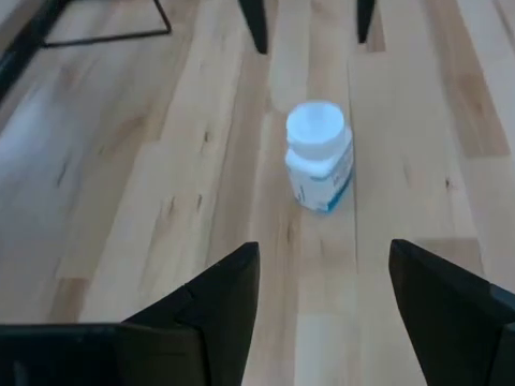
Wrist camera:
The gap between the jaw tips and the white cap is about 14.0 centimetres.
